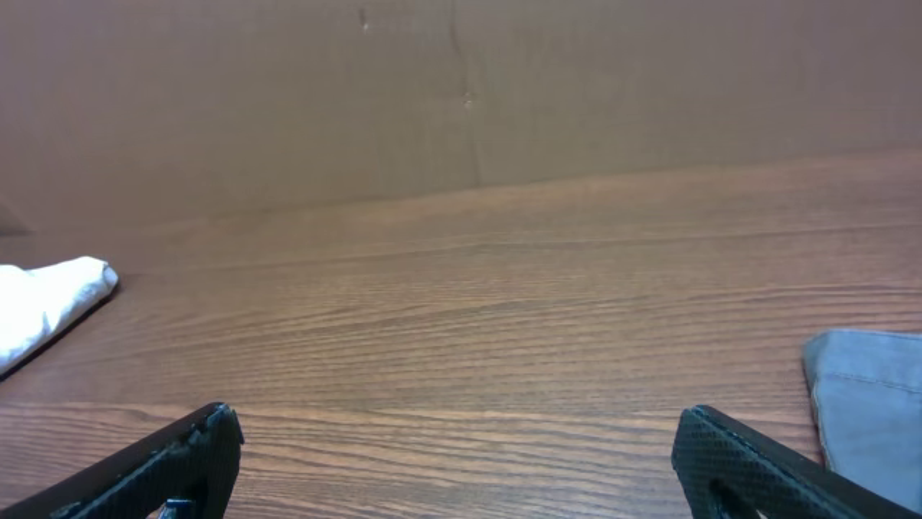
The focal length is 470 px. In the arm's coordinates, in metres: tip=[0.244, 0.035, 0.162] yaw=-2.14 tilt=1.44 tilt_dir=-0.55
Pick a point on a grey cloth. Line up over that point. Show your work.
Grey cloth: at (862, 365)
Spot straight below the gripper: below the image
Gap right in the image ~ 0.207 m
Gap up in the image ~ 0.129 m
Image right, in the arm's axes = (cos(yaw), sin(yaw)) = (cos(-2.14), sin(-2.14)) = (-0.539, -0.842)
Image up, in the arm's axes = (-sin(yaw), cos(yaw)) = (0.842, -0.539)
Move = gap right * image right + gap up * image up = 0.207 * (-0.539, -0.842) + 0.129 * (0.842, -0.539) = (-0.003, -0.244) m
New position = tip + move = (0.244, 0.035) + (-0.003, -0.244) = (0.241, -0.209) m
Distance to move = sqrt((-0.003)**2 + (-0.244)**2) = 0.244 m
Lined up to begin with (within 0.02 m)? 0.244 >= 0.02, so no
